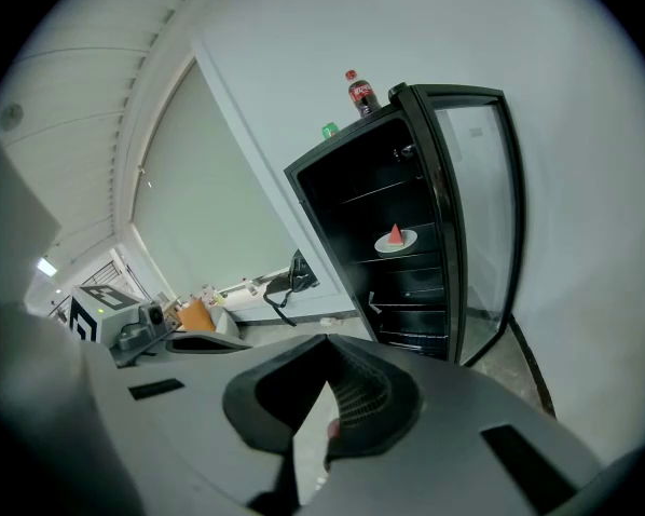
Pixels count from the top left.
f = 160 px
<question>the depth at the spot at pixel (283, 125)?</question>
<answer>641 mm</answer>
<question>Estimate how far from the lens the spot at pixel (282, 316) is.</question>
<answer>1414 mm</answer>
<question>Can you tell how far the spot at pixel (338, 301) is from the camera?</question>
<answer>1193 mm</answer>
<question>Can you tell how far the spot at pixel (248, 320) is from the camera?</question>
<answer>1751 mm</answer>
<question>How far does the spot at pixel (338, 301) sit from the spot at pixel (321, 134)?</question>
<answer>1055 mm</answer>
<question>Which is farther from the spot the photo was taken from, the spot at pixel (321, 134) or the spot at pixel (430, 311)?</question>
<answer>The spot at pixel (430, 311)</answer>
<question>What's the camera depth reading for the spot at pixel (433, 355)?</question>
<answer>678 mm</answer>
